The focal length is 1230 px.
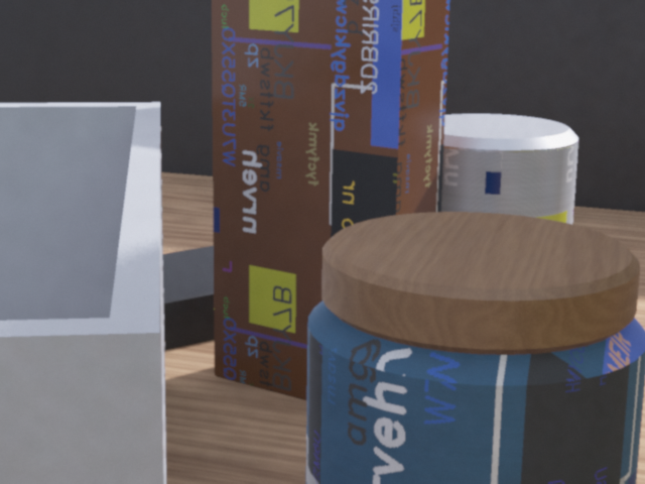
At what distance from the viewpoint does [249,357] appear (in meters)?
0.527

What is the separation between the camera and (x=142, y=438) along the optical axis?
0.772ft

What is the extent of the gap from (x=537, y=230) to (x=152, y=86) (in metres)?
0.685

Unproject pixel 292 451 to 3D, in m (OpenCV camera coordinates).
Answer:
(-0.011, 0.080, 0.467)

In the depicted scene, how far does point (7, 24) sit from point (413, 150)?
1.989 feet

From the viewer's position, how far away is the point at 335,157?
48.2 centimetres

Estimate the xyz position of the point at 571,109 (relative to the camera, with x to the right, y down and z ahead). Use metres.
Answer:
(0.175, -0.093, 0.865)

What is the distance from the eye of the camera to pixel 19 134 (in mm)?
504

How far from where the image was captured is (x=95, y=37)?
96.8 centimetres

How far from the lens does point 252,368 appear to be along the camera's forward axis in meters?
0.527

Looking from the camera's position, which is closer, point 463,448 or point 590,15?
point 463,448

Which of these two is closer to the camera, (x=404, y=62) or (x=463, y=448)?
(x=463, y=448)

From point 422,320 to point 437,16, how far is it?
0.769ft

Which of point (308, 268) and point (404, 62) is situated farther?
point (308, 268)

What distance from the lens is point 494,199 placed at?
0.504 meters

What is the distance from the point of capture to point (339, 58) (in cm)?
47.1

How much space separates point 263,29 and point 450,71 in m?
0.416
